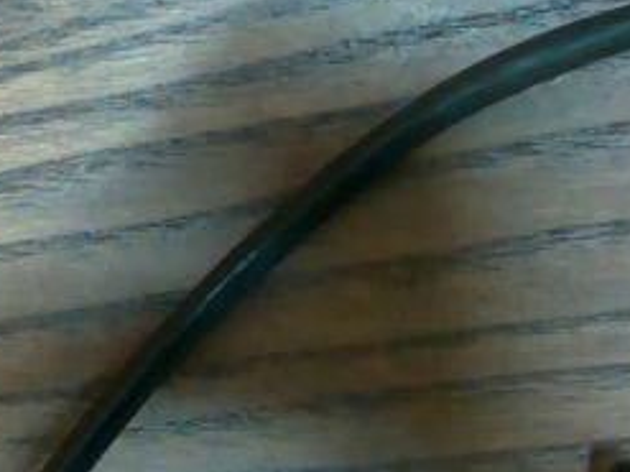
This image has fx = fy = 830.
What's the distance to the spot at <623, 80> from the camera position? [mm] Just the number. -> 103
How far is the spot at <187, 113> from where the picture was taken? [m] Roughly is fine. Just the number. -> 0.10
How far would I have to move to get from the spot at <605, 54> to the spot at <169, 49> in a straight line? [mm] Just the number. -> 53
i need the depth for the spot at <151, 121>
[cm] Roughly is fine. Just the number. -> 10
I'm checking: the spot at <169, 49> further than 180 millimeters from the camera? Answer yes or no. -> No.
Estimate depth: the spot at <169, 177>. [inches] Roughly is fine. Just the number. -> 4
